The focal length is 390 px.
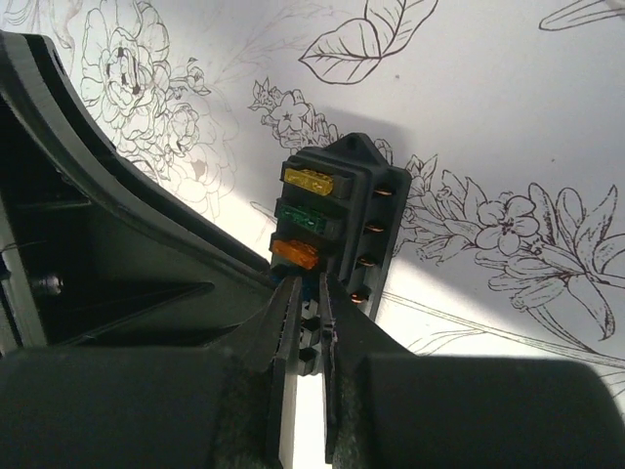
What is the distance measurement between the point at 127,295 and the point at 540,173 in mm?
143

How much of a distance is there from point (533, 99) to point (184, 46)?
185 millimetres

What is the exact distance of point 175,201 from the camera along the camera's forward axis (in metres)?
0.148

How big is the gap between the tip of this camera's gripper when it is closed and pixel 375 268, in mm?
33

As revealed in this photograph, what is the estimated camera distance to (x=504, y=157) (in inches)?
5.36

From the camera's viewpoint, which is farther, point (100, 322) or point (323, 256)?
point (323, 256)

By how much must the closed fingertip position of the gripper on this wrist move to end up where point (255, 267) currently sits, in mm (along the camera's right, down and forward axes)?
(-21, -5, 20)

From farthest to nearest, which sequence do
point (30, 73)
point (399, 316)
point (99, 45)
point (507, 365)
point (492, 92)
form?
point (99, 45), point (399, 316), point (492, 92), point (30, 73), point (507, 365)

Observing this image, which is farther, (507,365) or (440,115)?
(440,115)

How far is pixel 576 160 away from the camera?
0.124 m

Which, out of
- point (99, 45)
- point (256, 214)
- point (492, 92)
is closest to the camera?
point (492, 92)

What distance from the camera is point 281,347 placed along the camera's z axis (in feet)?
0.274

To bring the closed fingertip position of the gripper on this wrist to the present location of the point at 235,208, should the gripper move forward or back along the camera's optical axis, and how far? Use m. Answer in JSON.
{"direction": "forward", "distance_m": 0.068}

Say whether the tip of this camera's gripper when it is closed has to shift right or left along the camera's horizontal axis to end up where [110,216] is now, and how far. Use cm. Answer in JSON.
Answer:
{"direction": "left", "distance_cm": 4.9}

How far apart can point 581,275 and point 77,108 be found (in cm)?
17.6

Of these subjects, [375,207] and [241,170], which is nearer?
[375,207]

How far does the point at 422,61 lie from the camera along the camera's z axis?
0.479 feet

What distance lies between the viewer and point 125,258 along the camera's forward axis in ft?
0.370

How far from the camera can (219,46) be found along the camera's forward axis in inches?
7.99

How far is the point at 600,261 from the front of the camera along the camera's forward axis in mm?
125

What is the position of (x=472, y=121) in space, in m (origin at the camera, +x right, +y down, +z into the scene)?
(0.057, -0.042, 0.140)

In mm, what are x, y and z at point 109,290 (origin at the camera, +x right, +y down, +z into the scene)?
(-63, 17, 117)

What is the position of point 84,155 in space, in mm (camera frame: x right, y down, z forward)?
(-56, -20, 92)

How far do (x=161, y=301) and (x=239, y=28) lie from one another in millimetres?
145

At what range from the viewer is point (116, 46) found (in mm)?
254

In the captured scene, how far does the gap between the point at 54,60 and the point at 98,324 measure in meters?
0.083

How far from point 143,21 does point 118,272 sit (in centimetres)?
19.3
